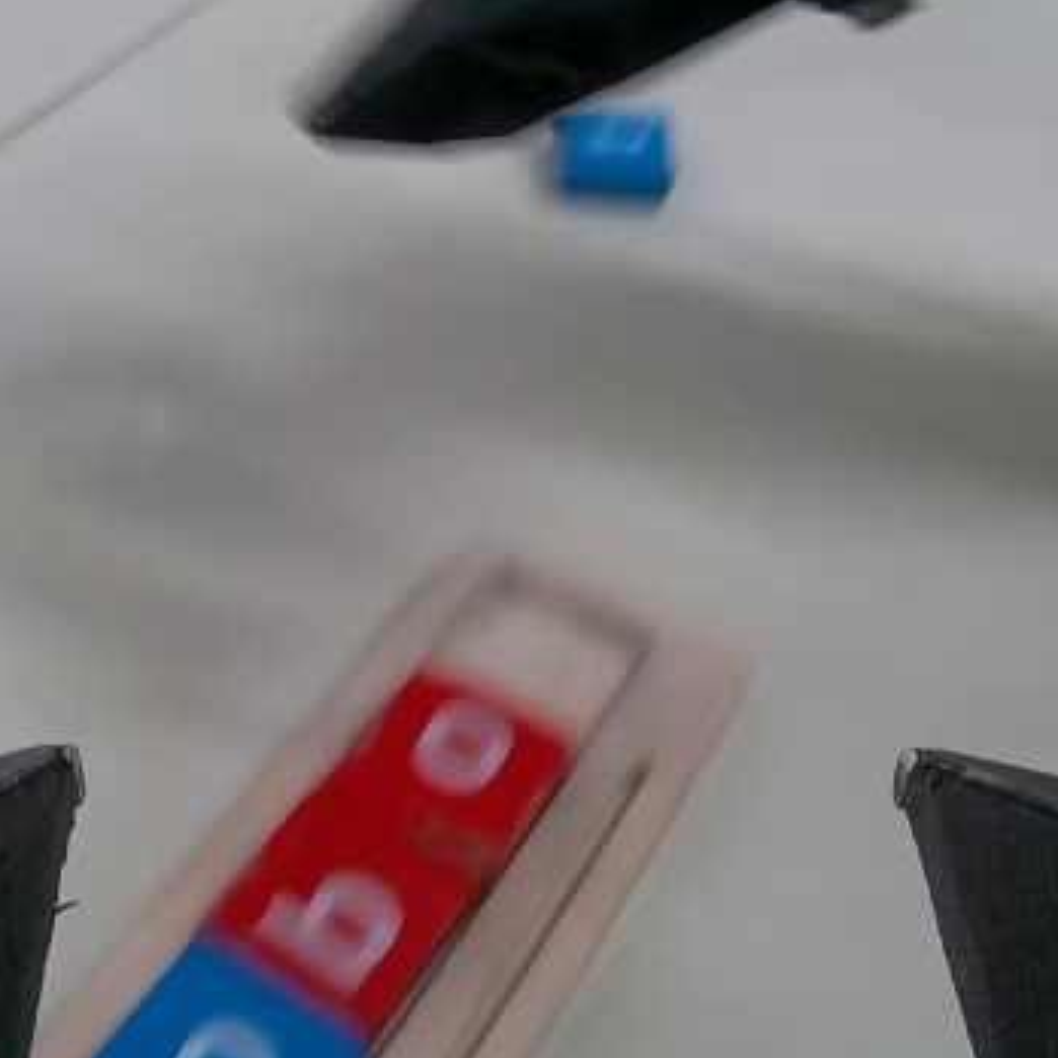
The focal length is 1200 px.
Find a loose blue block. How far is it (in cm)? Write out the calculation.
Position in the image: (618, 153)
Opposite edges: (557, 156), (673, 156)
Span in pixels = 673 - 557 = 116 px
Real span ≈ 3.0 cm
Depth = focal length * real span / span in pixels = 1200 * 3.0 / 116 = 31.0 cm
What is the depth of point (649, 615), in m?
0.23
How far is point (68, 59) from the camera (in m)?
0.33
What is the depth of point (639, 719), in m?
0.21
